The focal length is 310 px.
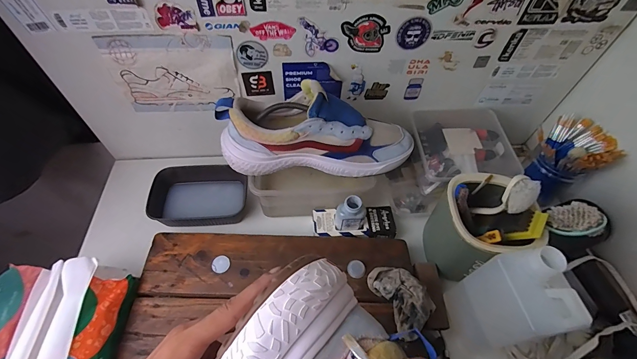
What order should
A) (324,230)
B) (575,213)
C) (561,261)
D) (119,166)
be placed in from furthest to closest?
1. (119,166)
2. (324,230)
3. (575,213)
4. (561,261)

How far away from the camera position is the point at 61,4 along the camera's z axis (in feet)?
1.307

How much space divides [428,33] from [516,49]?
0.517 feet

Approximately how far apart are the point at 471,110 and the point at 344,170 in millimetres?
298

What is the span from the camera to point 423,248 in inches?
21.52

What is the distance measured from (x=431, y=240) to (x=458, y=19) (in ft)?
1.118

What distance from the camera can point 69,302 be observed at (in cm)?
38.8

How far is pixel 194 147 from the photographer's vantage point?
0.684 meters

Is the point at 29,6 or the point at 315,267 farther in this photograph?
the point at 29,6

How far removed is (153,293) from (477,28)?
24.64 inches

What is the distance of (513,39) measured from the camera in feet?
1.607

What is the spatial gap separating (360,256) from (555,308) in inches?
9.67

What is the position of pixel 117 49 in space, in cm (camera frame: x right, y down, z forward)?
(-29.7, -19.2, 45.3)

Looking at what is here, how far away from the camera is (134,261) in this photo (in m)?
0.607

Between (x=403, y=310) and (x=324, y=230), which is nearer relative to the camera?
(x=403, y=310)

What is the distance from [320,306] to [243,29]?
392 mm

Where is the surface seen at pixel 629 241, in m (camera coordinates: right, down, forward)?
(0.502, 0.100, 0.512)

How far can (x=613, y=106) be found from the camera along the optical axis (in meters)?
0.527

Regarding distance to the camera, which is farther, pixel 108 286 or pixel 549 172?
pixel 549 172

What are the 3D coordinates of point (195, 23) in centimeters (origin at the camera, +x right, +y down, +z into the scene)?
(-17.2, -21.8, 42.9)

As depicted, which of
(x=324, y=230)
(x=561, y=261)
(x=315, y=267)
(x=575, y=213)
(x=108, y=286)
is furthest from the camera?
(x=324, y=230)

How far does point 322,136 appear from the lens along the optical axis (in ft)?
1.486

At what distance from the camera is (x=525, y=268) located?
1.119 feet
